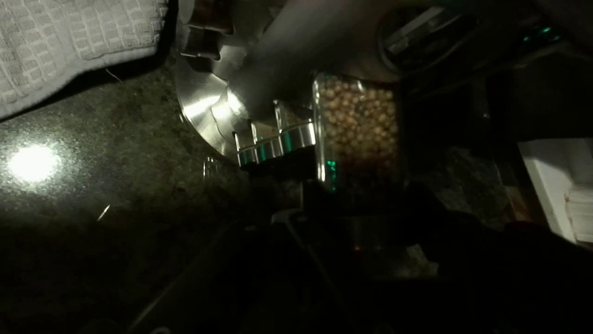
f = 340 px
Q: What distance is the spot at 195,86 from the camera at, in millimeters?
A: 343 mm
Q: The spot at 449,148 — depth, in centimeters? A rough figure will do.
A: 50 cm
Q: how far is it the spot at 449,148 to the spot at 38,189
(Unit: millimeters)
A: 498 mm
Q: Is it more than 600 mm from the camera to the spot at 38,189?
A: nope
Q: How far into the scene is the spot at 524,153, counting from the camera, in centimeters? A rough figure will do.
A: 46 cm
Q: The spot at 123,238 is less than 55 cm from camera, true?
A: yep
